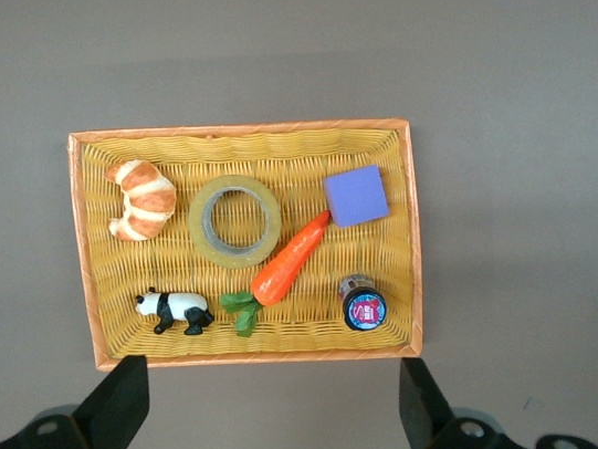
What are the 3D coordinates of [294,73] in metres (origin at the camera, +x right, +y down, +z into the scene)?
(-0.006, -0.194, 0.548)

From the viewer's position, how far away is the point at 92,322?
1.672 feet

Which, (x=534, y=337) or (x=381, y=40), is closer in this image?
(x=381, y=40)

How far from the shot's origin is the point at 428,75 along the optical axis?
551 mm

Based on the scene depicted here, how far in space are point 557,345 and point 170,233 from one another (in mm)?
548

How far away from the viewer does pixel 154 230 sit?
1.723 feet

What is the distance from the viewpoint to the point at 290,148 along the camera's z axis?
0.531 metres

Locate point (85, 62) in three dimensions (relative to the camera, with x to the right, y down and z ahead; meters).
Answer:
(-0.272, -0.207, 0.542)

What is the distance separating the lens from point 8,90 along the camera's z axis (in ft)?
1.782

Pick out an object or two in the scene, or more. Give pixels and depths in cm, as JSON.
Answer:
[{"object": "tape", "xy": [234, 219], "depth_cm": 56.1}]

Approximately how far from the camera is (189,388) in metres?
0.584

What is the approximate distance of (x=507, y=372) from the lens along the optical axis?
58.9cm

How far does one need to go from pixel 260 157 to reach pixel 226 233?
10.9cm

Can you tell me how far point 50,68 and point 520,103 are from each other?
23.96 inches

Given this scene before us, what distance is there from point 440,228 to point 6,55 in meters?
0.603

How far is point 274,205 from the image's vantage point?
513 millimetres

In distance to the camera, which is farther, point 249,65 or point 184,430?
point 184,430
